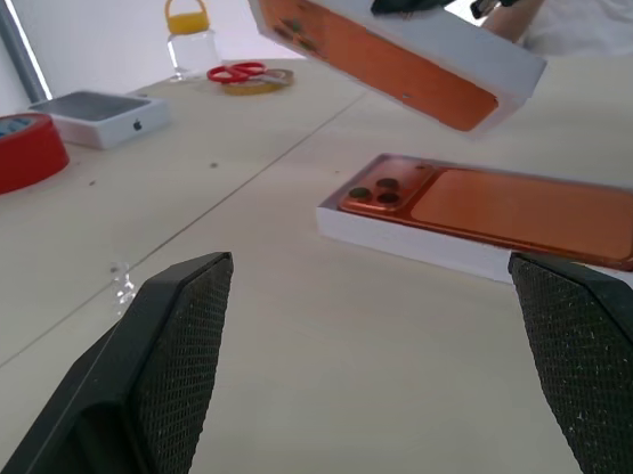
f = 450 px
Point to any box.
<477, 251>
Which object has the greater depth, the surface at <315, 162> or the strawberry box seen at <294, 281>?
not found
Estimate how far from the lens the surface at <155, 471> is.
6.4 cm
